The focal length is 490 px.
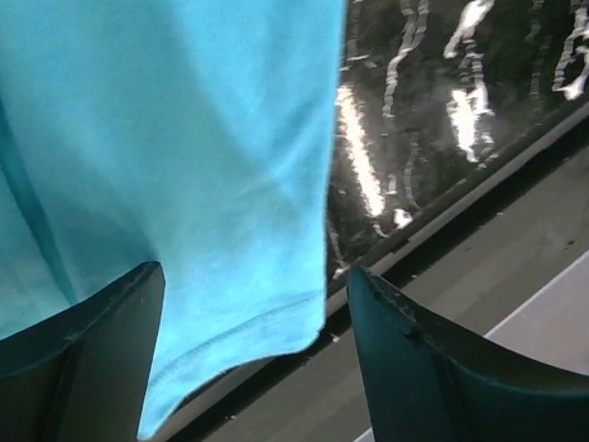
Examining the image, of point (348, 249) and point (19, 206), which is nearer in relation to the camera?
point (19, 206)

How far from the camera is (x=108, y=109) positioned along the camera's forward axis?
0.118 metres

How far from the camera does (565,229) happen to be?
31.9cm

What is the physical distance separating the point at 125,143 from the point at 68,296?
0.166 ft

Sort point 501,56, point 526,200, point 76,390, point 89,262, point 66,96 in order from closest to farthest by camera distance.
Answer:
1. point 76,390
2. point 66,96
3. point 89,262
4. point 501,56
5. point 526,200

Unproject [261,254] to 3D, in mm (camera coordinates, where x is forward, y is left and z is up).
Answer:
(172, 12, -12)

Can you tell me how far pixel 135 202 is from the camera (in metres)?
0.136

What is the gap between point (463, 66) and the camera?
0.184m

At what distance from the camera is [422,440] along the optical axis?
85mm

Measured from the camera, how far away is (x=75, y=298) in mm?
142

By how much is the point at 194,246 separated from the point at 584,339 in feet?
1.638

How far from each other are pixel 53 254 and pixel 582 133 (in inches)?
10.75

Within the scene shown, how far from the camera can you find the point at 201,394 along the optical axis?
21.8 cm

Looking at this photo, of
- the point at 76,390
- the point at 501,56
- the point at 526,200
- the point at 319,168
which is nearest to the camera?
the point at 76,390

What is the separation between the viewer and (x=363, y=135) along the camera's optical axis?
17.6cm

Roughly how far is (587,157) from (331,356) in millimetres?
180

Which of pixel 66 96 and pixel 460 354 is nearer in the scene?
pixel 460 354

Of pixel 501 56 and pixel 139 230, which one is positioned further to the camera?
pixel 501 56

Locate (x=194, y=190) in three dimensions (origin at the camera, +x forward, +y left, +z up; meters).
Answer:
(0.145, 0.030, 0.009)

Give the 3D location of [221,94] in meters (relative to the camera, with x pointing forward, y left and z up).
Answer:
(0.133, 0.020, 0.035)

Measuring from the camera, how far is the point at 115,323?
0.099 metres

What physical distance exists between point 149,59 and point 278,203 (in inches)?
2.58

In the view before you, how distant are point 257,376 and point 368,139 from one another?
0.417ft
